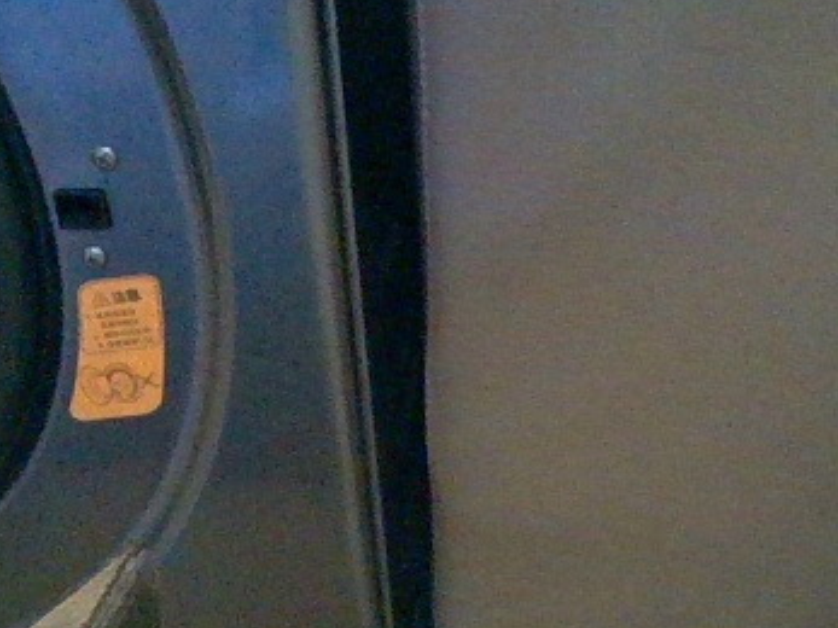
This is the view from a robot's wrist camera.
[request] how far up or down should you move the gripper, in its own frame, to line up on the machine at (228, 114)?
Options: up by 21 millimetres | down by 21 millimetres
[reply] down by 21 millimetres
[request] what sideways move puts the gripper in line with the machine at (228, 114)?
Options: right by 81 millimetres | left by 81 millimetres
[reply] left by 81 millimetres
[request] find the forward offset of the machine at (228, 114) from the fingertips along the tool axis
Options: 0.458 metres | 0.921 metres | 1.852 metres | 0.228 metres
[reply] 0.228 metres
